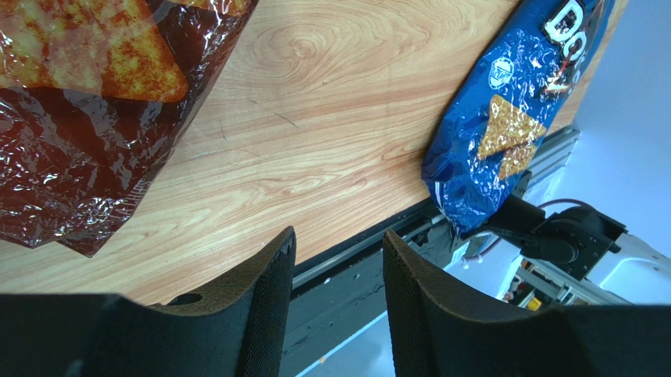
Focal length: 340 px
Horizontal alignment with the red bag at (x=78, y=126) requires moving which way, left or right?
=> Left
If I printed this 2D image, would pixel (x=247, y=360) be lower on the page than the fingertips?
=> Yes
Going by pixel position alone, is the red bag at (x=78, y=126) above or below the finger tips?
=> Above
